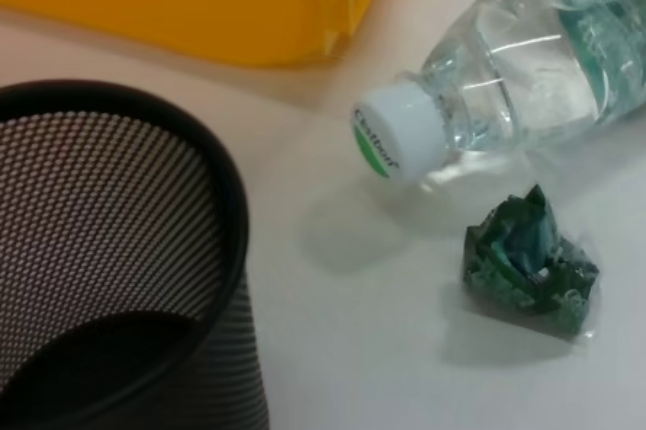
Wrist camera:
[INFO] the green plastic scrap seen at [520, 265] width (cm): 2.9
[INFO] the green plastic scrap seen at [520, 265] length estimate (cm): 4.4
[INFO] range to the trash can seen at [73, 374] (cm): 25.8
